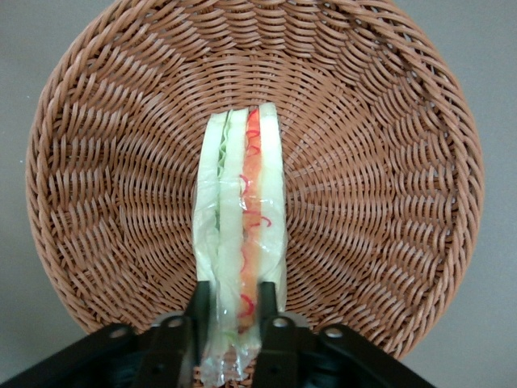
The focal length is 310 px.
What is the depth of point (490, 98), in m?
0.233
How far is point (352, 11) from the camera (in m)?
0.172
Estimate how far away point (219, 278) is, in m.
0.152
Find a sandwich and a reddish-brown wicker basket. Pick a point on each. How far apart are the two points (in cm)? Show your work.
Sandwich: at (241, 219), depth: about 16.4 cm
Reddish-brown wicker basket: at (106, 162), depth: about 23.9 cm
Gap in the image plane: about 11.5 cm
Depth gap = 23.9 - 16.4 = 7.5 cm
Distance = sqrt(gap in the image plane^2 + depth gap^2) = sqrt(11.5^2 + 7.5^2) = 13.7 cm
